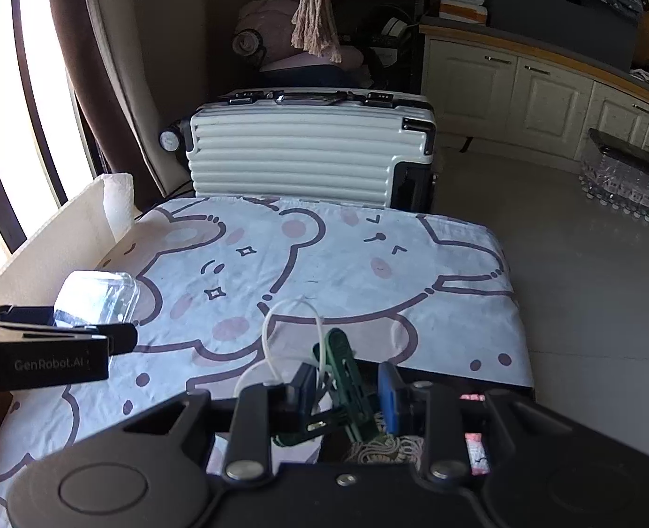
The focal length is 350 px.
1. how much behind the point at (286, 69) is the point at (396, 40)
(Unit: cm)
27.7
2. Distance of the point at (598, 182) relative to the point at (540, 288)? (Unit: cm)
67.8
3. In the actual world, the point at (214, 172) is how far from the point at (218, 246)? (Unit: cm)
17.3
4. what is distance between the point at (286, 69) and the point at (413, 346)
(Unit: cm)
62.7
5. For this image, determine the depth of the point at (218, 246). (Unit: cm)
55.3
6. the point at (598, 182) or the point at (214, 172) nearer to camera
point at (214, 172)
